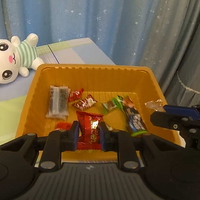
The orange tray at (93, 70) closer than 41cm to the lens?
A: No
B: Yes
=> B: Yes
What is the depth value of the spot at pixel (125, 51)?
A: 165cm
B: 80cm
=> B: 80cm
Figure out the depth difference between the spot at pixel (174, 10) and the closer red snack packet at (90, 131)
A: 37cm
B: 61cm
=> B: 61cm
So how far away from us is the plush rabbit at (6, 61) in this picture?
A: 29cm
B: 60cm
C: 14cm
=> A: 29cm
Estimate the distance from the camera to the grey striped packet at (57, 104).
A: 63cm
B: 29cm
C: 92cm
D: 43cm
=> B: 29cm
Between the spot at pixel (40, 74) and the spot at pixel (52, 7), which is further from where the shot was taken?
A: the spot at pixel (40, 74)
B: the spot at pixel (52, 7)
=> B: the spot at pixel (52, 7)
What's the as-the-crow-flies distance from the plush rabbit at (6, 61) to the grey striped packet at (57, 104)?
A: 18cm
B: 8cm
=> A: 18cm
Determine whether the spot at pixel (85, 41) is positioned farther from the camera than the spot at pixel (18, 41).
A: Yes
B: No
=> A: Yes
